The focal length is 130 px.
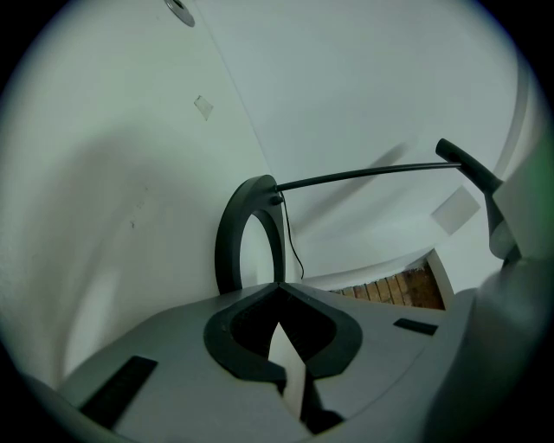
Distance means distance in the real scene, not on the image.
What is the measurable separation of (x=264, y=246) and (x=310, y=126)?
227 mm

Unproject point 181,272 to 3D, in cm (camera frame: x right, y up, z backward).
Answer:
(-4.7, -2.7, -5.5)

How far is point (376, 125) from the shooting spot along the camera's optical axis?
7.50 inches

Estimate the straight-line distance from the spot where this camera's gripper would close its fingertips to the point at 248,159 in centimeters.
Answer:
15.2

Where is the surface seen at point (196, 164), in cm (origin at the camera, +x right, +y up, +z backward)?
(-5.1, 3.7, -7.4)

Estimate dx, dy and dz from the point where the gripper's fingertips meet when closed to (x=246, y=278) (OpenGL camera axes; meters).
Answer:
(-0.034, 0.001, -0.001)

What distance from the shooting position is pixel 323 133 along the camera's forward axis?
0.217 meters

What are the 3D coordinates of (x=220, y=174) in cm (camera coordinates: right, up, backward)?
(-4.5, 3.8, -10.0)

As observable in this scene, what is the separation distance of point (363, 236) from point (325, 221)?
19.7 cm

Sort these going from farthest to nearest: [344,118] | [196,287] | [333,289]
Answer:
[333,289], [344,118], [196,287]

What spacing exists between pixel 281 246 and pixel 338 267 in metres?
0.344

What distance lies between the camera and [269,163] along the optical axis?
10.50 inches

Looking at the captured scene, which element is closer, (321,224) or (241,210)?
(241,210)

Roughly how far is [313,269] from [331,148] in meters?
0.387

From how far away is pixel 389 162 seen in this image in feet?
0.809

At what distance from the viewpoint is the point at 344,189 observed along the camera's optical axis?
31.5 cm

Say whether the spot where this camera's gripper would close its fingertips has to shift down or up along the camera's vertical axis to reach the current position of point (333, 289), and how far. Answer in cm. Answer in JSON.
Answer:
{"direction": "down", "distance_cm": 26.3}

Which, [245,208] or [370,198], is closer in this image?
[245,208]

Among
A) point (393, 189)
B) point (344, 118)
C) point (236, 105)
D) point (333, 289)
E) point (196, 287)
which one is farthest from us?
point (333, 289)

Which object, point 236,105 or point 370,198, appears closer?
point 236,105

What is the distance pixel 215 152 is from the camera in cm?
9.5

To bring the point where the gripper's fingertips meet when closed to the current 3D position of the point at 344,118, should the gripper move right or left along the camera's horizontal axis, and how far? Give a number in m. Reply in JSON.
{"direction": "right", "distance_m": 0.122}

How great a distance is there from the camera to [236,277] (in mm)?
80

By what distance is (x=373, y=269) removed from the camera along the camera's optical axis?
0.415 m

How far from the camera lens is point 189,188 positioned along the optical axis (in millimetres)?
68

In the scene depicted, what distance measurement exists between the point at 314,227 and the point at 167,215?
1.401ft

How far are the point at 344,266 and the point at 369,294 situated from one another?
24.3cm
